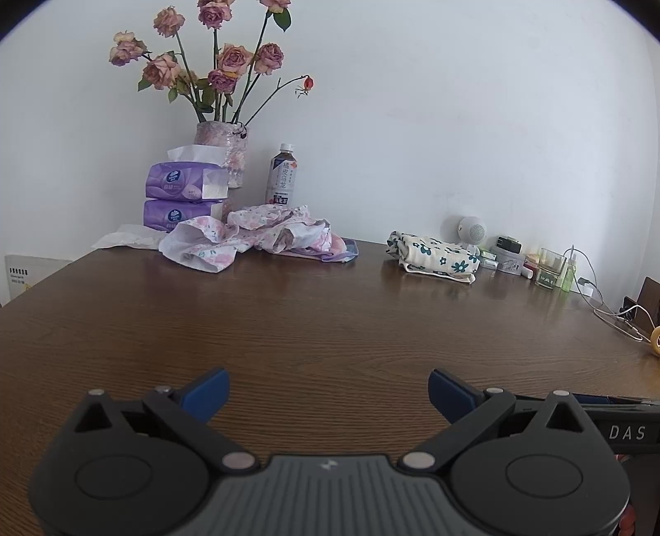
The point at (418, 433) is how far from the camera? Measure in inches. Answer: 6.9
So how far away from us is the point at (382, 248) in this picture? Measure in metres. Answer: 0.719
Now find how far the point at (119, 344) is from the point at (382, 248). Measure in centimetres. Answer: 61.7
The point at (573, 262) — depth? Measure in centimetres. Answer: 75.5
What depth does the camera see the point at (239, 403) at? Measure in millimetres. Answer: 177
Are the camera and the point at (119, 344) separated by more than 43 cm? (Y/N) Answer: N
